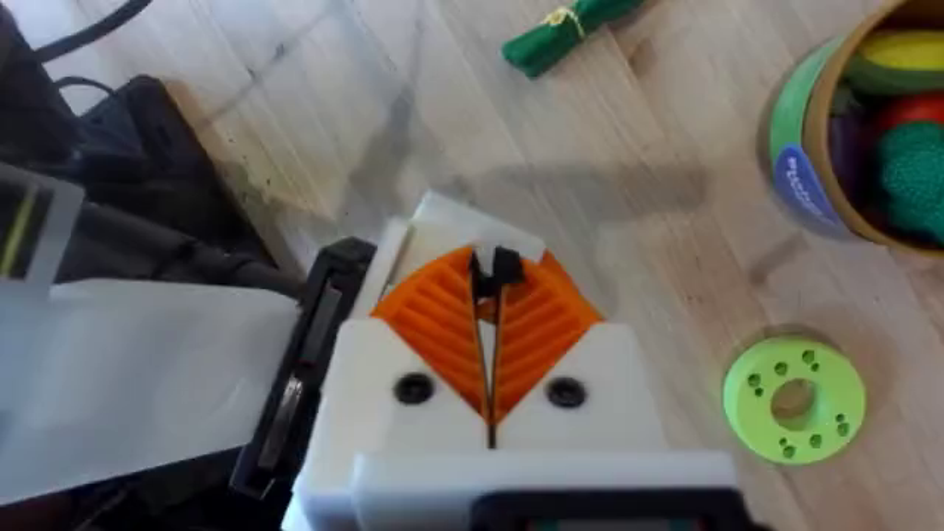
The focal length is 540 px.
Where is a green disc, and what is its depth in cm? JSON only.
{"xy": [798, 440], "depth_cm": 37.1}
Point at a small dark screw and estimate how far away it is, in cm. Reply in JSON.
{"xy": [415, 385], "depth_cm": 14.1}
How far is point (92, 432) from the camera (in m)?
0.156
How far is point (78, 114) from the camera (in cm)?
39.8
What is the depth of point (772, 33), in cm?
36.7
